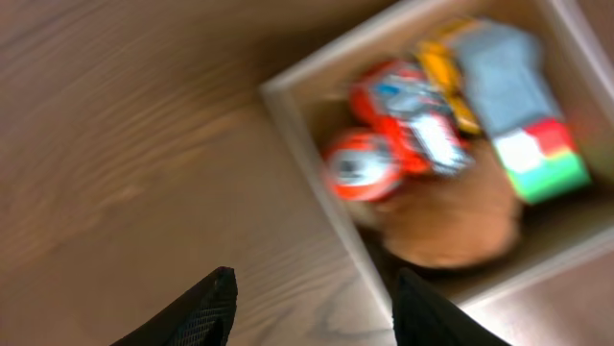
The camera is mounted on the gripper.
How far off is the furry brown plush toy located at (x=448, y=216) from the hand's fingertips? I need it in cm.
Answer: Around 17.1 centimeters
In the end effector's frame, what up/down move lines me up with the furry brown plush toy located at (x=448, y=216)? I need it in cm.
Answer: Down by 5.8 centimeters
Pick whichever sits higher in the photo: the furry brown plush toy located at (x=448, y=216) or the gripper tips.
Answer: The furry brown plush toy located at (x=448, y=216)
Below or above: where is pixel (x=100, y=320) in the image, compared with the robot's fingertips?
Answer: Below
